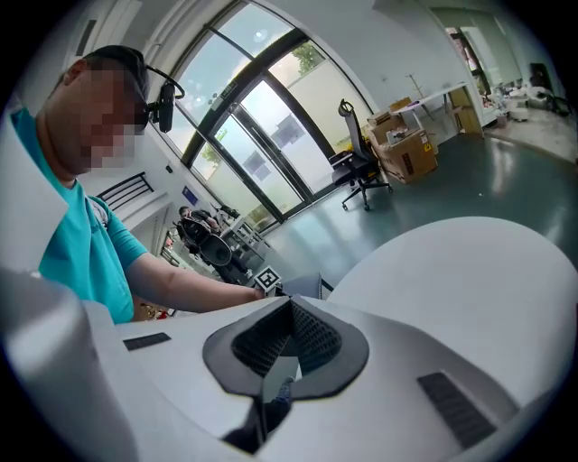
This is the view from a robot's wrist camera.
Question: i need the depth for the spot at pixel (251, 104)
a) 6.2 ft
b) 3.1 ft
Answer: a

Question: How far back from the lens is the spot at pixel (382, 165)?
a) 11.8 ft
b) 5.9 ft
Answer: b

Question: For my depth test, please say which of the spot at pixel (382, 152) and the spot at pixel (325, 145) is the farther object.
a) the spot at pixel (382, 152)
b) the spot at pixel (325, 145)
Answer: b

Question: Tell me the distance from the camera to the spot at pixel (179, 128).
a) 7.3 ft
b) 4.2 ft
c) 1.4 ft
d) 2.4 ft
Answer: a

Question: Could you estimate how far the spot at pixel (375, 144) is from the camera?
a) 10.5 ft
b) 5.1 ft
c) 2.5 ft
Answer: b

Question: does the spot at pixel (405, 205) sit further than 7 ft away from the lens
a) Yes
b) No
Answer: b

